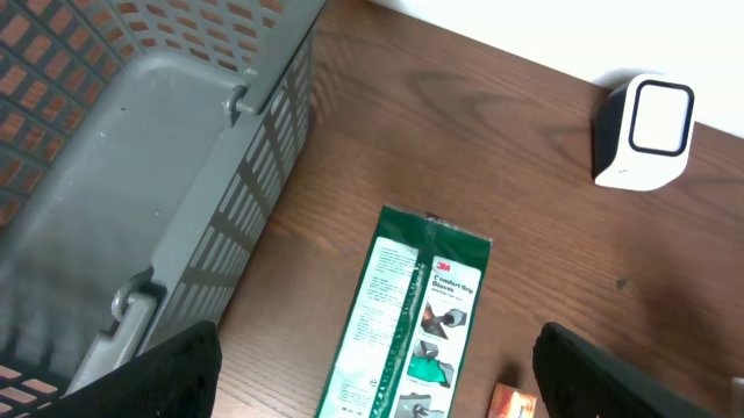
**Straight-line distance, gripper fingertips to the green packet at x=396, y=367 in cm?**
33.8

